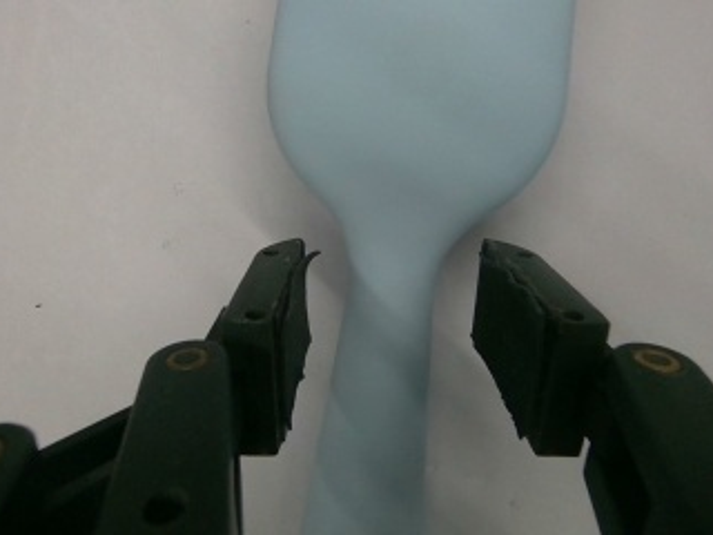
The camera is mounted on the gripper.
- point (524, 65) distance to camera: 9.6 cm
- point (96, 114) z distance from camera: 14.9 cm
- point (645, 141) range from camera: 14.3 cm
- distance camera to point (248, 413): 7.5 cm
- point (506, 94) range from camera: 9.6 cm
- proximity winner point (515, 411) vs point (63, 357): point (515, 411)
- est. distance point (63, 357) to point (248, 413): 9.1 cm
